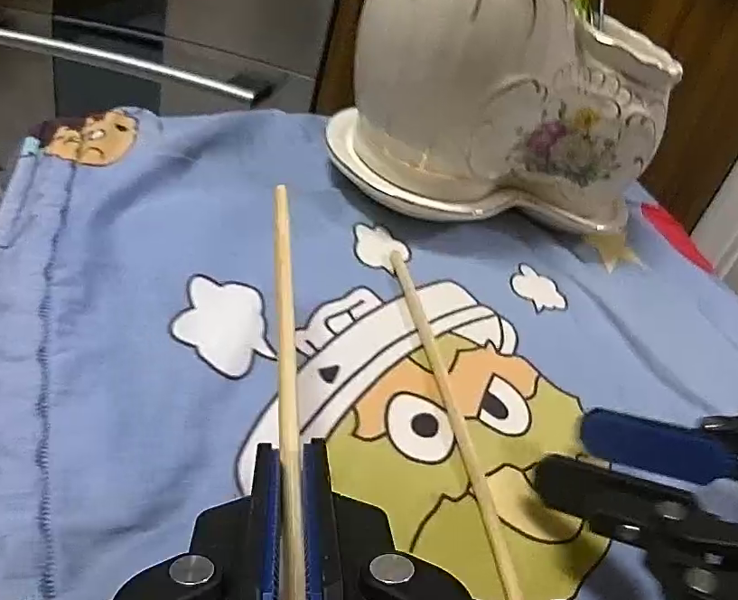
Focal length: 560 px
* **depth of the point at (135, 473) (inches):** 5.6
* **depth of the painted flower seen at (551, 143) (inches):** 9.6
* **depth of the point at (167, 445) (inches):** 6.0
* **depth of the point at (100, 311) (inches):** 6.9
